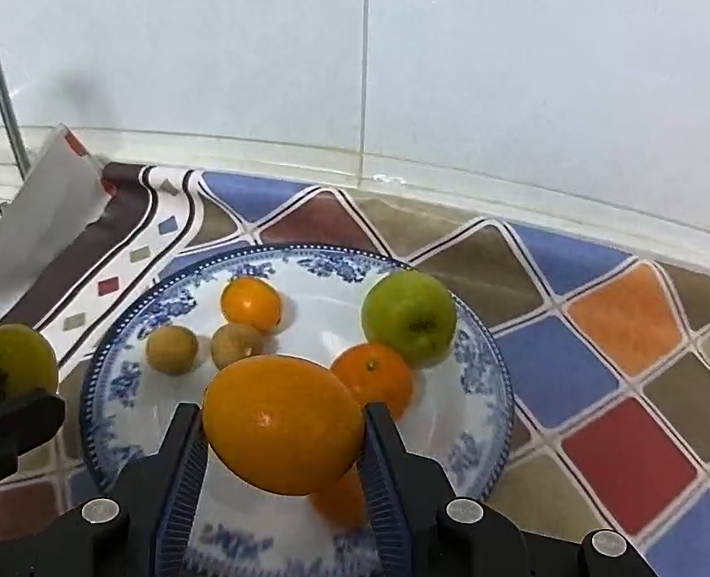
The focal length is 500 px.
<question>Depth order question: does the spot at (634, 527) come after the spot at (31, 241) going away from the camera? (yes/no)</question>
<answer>No.</answer>
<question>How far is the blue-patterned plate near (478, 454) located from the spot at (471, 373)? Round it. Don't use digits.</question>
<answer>Five centimetres.</answer>
